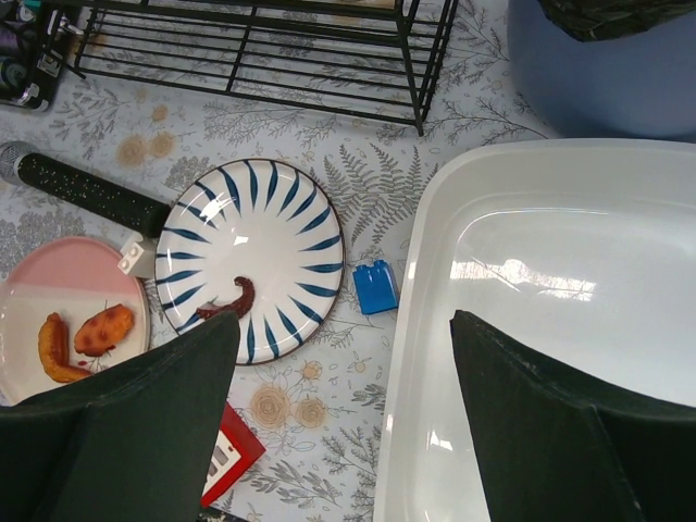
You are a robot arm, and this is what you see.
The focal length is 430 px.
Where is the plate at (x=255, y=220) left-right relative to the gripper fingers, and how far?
3.7 inches to the left.
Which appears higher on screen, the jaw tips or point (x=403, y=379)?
The jaw tips.
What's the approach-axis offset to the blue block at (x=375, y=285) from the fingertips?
5.5 inches.
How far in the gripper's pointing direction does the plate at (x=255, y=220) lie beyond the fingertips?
9.0 inches.
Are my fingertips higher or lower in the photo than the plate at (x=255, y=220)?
Lower.
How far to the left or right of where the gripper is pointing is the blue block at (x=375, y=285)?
0.9 inches to the right.
